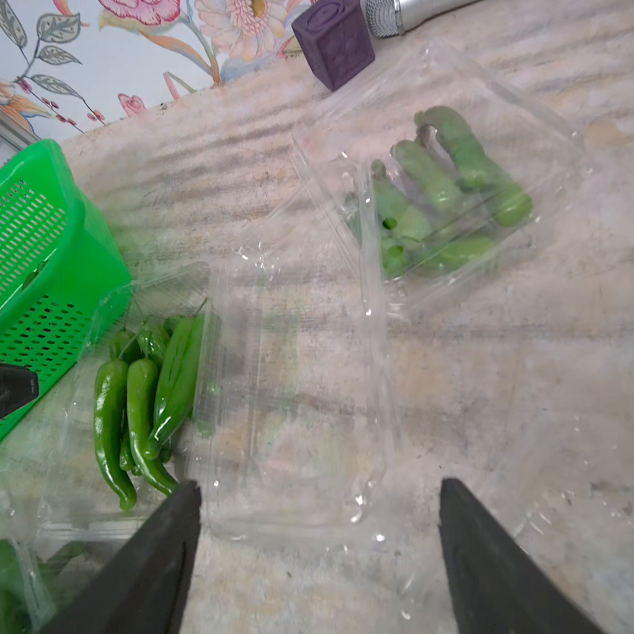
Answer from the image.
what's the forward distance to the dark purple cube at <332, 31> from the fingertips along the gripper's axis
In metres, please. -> 0.357 m
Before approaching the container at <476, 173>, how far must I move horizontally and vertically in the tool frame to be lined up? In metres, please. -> Right 0.099 m and up 0.056 m
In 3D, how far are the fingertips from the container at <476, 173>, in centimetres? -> 20.9 cm
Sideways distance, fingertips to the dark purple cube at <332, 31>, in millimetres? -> Right 10 mm
